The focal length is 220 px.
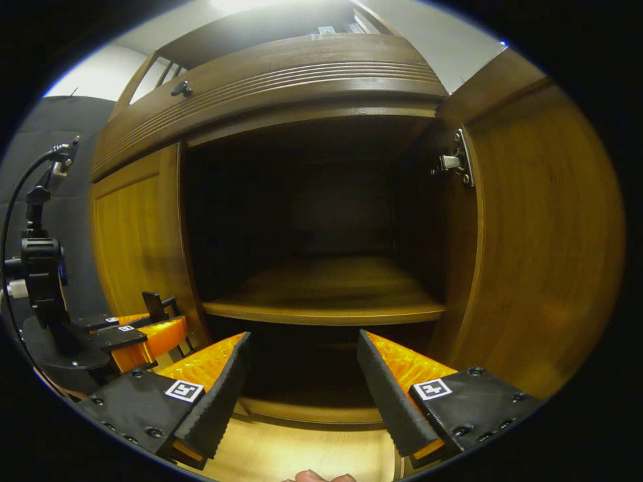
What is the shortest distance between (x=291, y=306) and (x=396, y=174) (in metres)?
0.352

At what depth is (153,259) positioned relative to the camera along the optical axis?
0.207m

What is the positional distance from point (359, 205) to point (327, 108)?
13.59 inches

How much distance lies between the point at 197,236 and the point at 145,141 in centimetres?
17.3

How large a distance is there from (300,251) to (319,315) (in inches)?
13.20

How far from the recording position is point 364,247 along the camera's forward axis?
510 millimetres

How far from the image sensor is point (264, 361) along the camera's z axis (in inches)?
18.05

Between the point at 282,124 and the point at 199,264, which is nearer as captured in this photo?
the point at 282,124

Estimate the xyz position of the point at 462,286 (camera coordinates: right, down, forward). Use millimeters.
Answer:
(121, 42, 151)

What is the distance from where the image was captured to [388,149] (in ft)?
1.139

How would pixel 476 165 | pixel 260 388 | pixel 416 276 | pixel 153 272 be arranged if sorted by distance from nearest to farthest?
1. pixel 476 165
2. pixel 153 272
3. pixel 416 276
4. pixel 260 388

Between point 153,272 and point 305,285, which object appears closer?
point 153,272

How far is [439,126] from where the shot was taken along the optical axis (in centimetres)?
15.2

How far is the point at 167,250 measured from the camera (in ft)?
0.661

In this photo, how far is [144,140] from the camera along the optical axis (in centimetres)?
17.8

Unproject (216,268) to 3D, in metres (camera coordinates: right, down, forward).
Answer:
(-0.146, 0.044, 0.271)

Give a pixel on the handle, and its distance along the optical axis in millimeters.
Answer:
(155, 306), 180 millimeters

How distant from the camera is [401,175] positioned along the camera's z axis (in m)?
0.362
